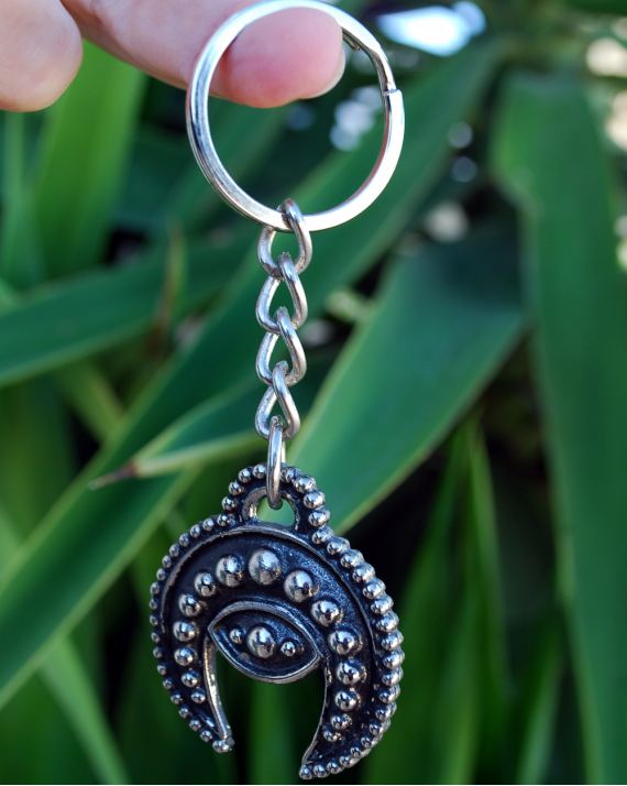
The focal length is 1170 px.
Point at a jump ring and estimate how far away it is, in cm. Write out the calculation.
Pixel: (274, 464)
Edge pixels: (273, 509), (275, 415)
Apparent size = sqrt((275 - 273)^2 + (509 - 415)^2) = 94 px
Physical size: about 1.2 cm
Distance = focal length * physical size / apparent size = 1170 * 1.2 / 94 = 14.9 cm
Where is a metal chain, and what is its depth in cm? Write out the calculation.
Pixel: (290, 340)
Edge pixels: (273, 508), (288, 199)
Apparent size = sqrt((288 - 273)^2 + (508 - 199)^2) = 309 px
Physical size: about 3.8 cm
Distance = focal length * physical size / apparent size = 1170 * 3.8 / 309 = 14.4 cm
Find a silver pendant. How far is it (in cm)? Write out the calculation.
Pixel: (278, 620)
Edge pixels: (201, 523), (377, 741)
Apparent size = sqrt((377 - 201)^2 + (741 - 523)^2) = 280 px
Physical size: about 3.5 cm
Distance = focal length * physical size / apparent size = 1170 * 3.5 / 280 = 14.6 cm
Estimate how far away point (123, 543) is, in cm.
17.4
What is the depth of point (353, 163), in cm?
20.6
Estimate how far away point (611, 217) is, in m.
0.206
